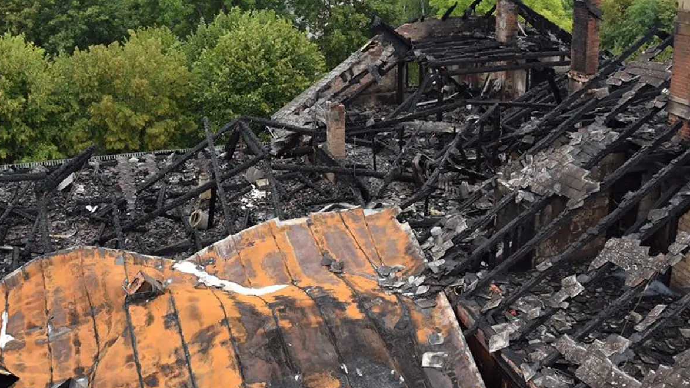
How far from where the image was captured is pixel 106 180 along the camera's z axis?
2106cm

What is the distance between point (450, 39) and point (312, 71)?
10050 millimetres

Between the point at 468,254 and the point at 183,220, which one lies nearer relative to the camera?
the point at 468,254

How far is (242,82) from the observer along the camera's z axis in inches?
1415

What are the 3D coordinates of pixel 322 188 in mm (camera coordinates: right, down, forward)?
(-532, -130, 18715)

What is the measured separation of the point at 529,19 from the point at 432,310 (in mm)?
20634

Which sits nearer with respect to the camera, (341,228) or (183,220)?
(341,228)

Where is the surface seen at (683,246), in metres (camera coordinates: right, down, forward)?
(4.27, 0.66, 9.98)

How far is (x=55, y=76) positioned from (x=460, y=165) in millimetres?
23573

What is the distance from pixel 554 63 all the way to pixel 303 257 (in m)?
16.0

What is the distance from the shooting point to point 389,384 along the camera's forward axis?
9.82 meters

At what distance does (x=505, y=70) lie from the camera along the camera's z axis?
25087 millimetres

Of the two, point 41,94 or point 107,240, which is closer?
point 107,240

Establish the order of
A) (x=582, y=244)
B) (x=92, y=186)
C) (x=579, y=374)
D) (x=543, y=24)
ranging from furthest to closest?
(x=543, y=24)
(x=92, y=186)
(x=582, y=244)
(x=579, y=374)

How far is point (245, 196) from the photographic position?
62.5ft

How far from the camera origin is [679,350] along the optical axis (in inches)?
420

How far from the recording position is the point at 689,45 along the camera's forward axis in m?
12.8

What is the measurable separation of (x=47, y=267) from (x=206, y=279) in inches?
93.2

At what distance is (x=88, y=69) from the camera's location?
115 ft

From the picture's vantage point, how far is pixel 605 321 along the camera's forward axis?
10350mm

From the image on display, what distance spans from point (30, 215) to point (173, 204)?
11.6 feet

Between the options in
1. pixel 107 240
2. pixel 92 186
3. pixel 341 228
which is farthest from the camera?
pixel 92 186

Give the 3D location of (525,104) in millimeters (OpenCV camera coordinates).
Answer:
(4455, -2205, 19690)
